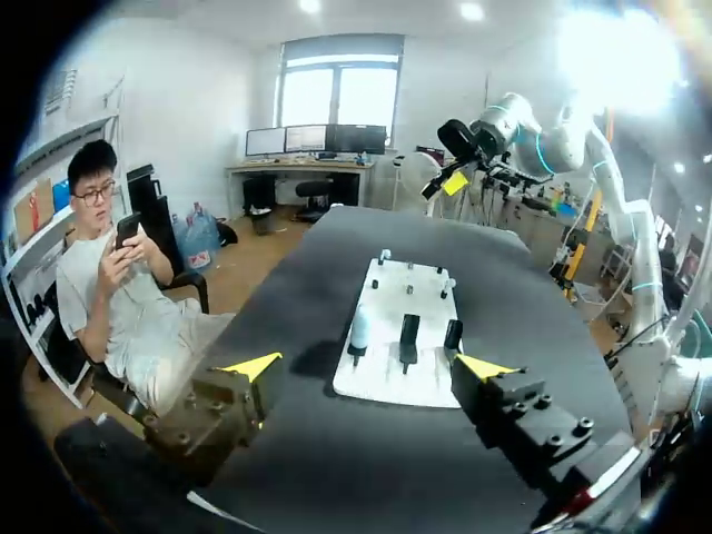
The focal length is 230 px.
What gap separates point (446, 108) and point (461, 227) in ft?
7.572

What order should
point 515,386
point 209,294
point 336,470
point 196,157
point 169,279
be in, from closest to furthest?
point 515,386
point 336,470
point 169,279
point 209,294
point 196,157

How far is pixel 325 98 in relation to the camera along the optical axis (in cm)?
229.5

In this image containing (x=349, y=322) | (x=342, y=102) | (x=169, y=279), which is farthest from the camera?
(x=342, y=102)

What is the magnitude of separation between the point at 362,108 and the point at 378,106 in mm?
204

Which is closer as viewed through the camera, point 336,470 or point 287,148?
point 336,470

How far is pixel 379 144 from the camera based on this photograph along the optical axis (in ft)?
7.273

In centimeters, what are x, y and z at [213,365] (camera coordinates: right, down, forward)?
(-19.6, 11.9, 23.5)

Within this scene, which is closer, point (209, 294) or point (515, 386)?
point (515, 386)

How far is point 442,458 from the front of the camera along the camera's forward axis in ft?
0.541

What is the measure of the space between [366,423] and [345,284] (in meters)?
0.248

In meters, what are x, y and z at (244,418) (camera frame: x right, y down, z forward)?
(-0.044, 0.053, 0.064)

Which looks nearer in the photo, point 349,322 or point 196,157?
point 349,322

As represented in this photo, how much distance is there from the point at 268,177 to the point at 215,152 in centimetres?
76.0

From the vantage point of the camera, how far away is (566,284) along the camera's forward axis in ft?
2.752

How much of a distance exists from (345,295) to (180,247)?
1902mm

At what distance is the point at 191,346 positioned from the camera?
479mm

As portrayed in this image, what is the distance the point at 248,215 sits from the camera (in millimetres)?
2629

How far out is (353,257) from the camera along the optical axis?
49.2 centimetres

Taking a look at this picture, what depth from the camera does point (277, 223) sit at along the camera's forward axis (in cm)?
248.1

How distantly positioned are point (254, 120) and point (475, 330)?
3.351 metres

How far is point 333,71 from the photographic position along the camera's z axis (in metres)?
2.085

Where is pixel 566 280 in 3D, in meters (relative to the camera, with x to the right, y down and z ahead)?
(0.993, 0.044, 0.845)
